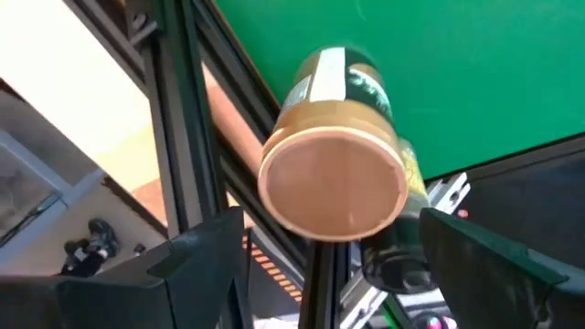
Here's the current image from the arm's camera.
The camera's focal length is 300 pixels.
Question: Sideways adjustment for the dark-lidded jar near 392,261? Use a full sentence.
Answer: The left/right gap between the gripper fingers and the dark-lidded jar near 392,261 measures 39 millimetres right.

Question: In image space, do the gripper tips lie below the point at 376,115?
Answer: Yes.

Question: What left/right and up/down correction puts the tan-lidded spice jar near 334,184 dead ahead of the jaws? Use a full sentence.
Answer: The alignment correction needed for the tan-lidded spice jar near 334,184 in the tool frame is 5 millimetres right and 9 millimetres up.

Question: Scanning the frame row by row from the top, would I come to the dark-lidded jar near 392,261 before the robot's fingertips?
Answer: No.

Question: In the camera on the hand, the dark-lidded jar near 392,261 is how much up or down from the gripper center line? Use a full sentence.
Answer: In the wrist camera image, the vertical offset of the dark-lidded jar near 392,261 from the gripper's pointing line is 40 millimetres down.

